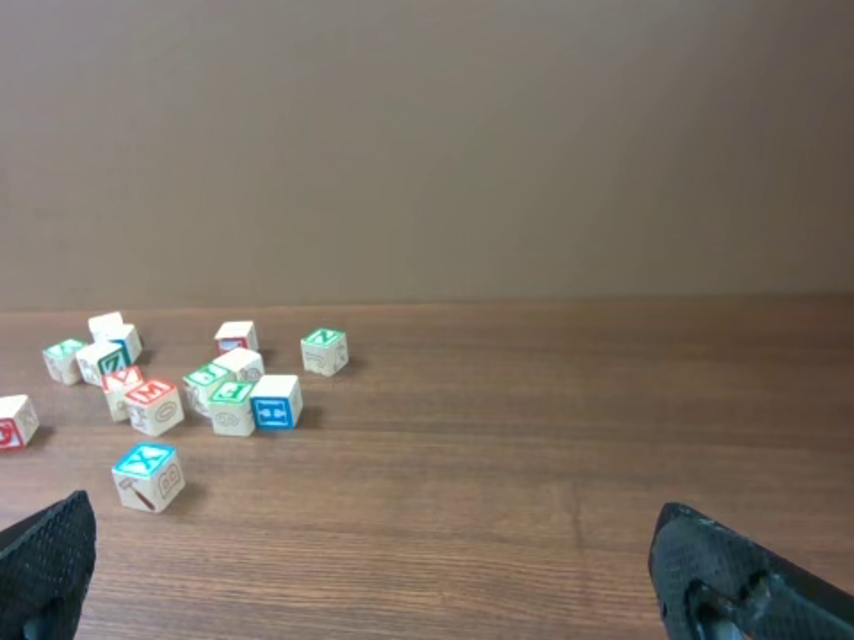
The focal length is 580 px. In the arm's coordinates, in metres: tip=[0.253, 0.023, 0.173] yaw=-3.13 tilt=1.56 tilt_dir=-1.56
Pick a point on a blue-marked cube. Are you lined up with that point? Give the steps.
Blue-marked cube: at (146, 477)
Going straight down, the gripper lands: below the image
Offset right in the image ≈ -0.152 m
Offset up in the image ≈ 0.206 m
Image right, in the arm's axes = (cos(yaw), sin(yaw)) = (cos(-3.13), sin(-3.13)) = (-1.000, -0.012)
Image up, in the arm's axes = (-sin(yaw), cos(yaw)) = (0.012, -1.000)
Move = offset right · image right + offset up · image up = -0.152 · (-1.000, -0.012) + 0.206 · (0.012, -1.000) = (0.154, -0.204) m
New position = tip + move = (0.253, 0.023) + (0.154, -0.204) = (0.407, -0.181) m
Distance to move = √(0.154² + (-0.204)²) = 0.256 m
Lined up (within 0.02 m)? 0.256 ≥ 0.02, so no
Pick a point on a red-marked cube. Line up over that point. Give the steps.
Red-marked cube: at (8, 424)
Going straight down, the gripper lands: below the image
Offset right in the image ≈ -0.290 m
Offset up in the image ≈ 0.282 m
Image right, in the arm's axes = (cos(yaw), sin(yaw)) = (cos(-3.13), sin(-3.13)) = (-1.000, -0.012)
Image up, in the arm's axes = (-sin(yaw), cos(yaw)) = (0.012, -1.000)
Move = offset right · image right + offset up · image up = -0.290 · (-1.000, -0.012) + 0.282 · (0.012, -1.000) = (0.293, -0.279) m
New position = tip + move = (0.253, 0.023) + (0.293, -0.279) = (0.546, -0.256) m
Distance to move = √(0.293² + (-0.279)²) = 0.405 m
Lined up before the move (within 0.02 m)? 0.405 ≥ 0.02, so no
